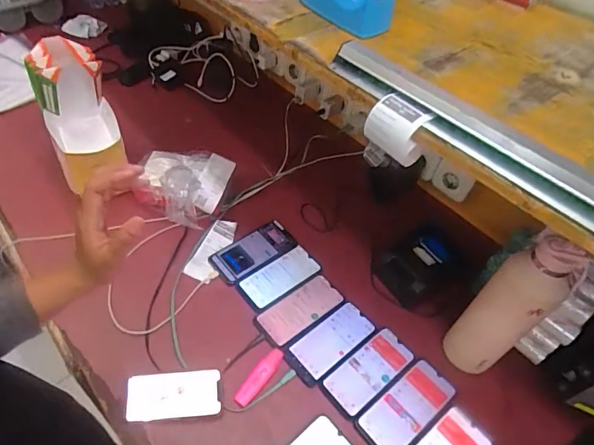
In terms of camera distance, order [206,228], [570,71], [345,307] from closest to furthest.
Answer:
[570,71] → [345,307] → [206,228]

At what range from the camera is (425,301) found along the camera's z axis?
0.816m

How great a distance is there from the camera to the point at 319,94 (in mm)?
1087

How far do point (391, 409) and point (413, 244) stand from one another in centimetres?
29.2

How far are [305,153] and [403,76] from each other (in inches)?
19.14

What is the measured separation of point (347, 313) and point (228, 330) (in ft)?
0.707

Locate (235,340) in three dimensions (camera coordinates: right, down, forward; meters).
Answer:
(-0.105, 0.202, 0.722)

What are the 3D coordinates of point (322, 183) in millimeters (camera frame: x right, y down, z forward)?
(57, -88, 963)

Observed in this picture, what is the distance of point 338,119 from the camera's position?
1045 mm

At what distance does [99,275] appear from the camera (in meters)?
0.457

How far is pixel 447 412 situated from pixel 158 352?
472mm

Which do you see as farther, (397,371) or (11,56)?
(11,56)

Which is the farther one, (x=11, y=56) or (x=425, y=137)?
(x=11, y=56)

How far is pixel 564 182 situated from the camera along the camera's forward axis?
39.8 centimetres

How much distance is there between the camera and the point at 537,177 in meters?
0.410

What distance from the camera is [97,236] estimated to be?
43.7 cm

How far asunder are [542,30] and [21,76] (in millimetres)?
1151

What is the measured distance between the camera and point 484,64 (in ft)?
1.816

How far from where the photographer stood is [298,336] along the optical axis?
0.729 metres

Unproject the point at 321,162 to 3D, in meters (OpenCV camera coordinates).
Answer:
(0.053, -0.134, 0.959)

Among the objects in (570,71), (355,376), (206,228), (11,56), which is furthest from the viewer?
(11,56)

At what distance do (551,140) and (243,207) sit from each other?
2.000 ft
